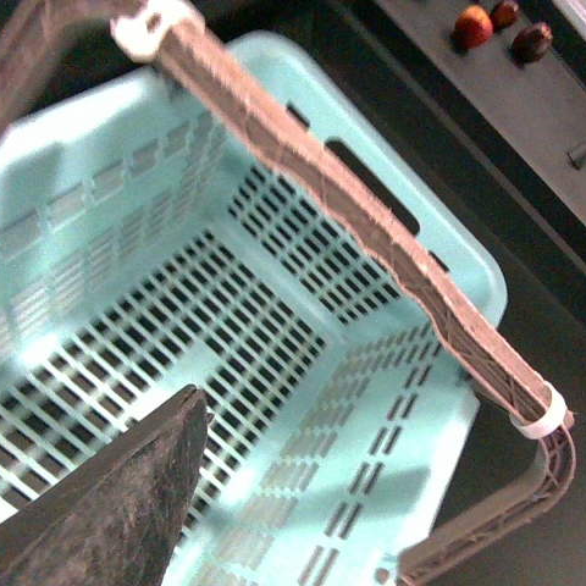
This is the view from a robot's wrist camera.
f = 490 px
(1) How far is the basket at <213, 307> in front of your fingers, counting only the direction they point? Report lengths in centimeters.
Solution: Something like 31.7 cm.
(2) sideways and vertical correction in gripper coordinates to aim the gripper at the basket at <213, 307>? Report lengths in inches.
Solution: In gripper coordinates, pointing the fingers straight at the basket at <213, 307> calls for a shift of 5.7 in to the left and 6.6 in down.
